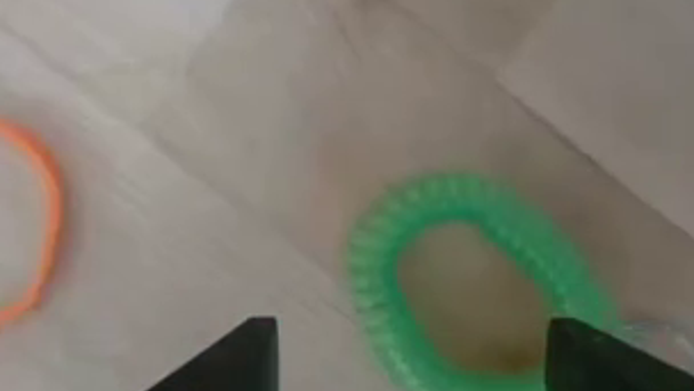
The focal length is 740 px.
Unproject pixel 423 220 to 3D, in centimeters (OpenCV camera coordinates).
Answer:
(1.4, 0.5, 13.9)

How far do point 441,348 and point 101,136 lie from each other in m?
0.075

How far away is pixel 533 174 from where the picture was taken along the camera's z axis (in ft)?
0.467

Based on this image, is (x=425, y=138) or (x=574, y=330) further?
(x=425, y=138)

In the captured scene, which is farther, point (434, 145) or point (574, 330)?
point (434, 145)

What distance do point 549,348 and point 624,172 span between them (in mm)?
50

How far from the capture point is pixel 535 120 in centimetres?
14.2

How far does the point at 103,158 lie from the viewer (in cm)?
13.8

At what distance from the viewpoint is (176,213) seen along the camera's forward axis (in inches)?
5.48

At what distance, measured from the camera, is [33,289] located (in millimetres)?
137

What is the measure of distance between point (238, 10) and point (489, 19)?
0.047m

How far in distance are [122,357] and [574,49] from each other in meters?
0.104

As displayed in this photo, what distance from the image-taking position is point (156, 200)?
0.456ft

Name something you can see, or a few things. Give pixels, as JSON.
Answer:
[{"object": "green coiled band", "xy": [462, 300]}]

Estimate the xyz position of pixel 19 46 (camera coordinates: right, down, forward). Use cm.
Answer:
(-6.0, -2.7, 13.7)

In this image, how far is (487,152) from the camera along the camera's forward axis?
0.465 feet

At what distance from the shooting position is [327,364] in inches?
5.55
